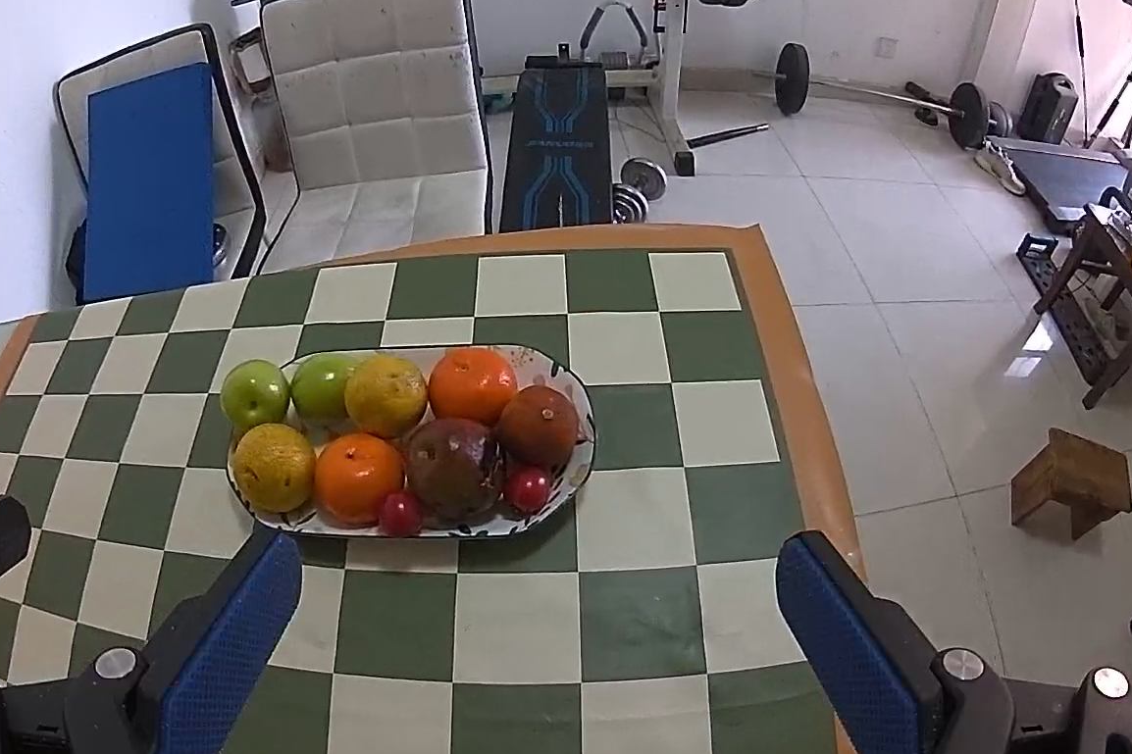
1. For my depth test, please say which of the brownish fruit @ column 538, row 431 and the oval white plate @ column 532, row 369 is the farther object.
That's the oval white plate.
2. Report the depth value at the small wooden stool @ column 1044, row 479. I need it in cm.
Roughly 95.3 centimeters from the viewpoint.
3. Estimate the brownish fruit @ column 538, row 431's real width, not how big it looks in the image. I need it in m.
Around 0.050 meters across.
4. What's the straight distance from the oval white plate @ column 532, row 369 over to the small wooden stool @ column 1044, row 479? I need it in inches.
The distance is about 48.8 inches.
